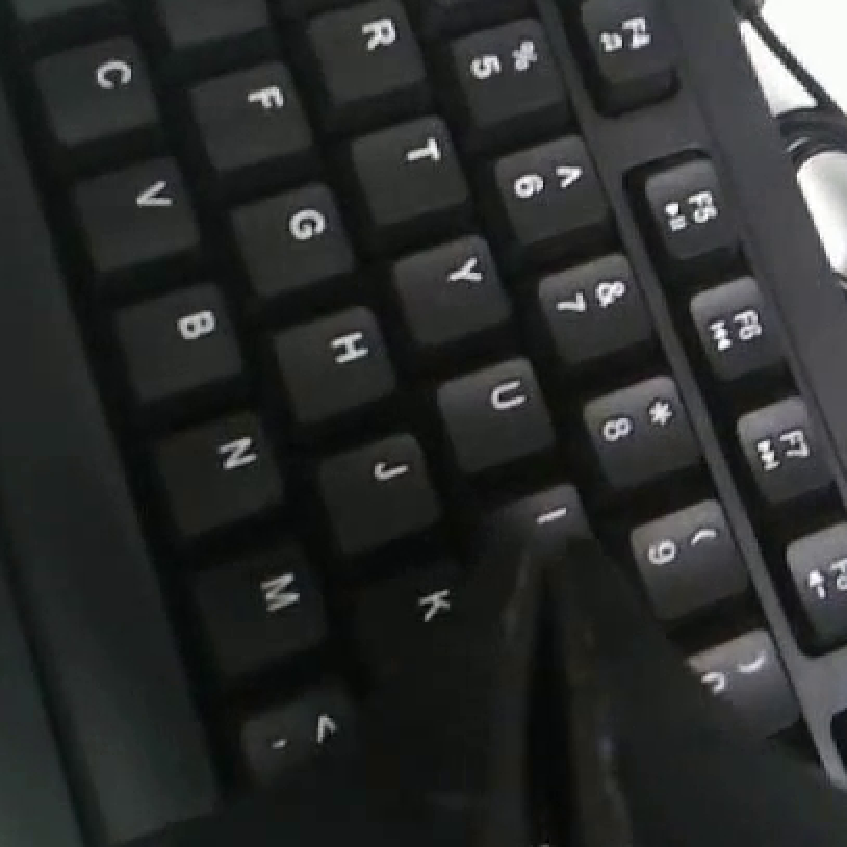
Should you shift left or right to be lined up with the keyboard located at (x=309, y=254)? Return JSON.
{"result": "left"}
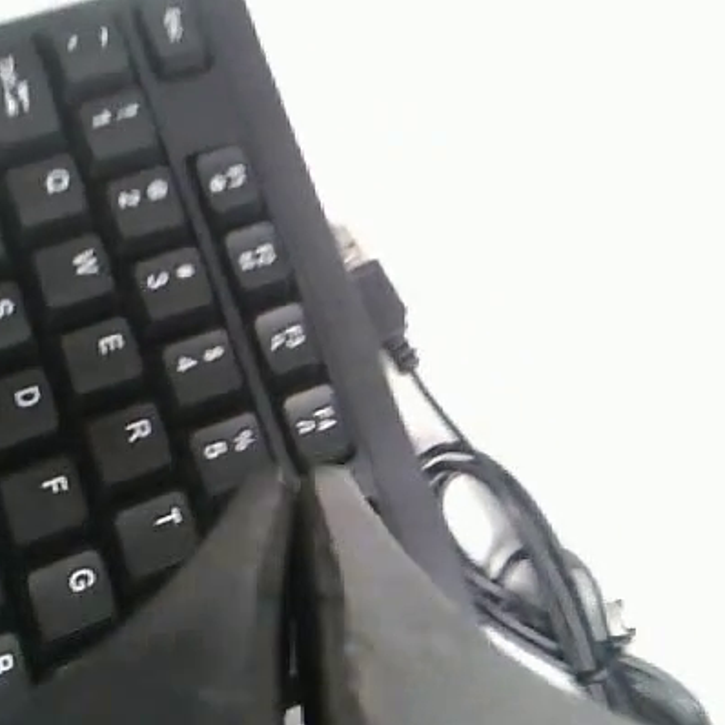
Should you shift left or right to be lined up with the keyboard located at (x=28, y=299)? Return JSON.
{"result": "left"}
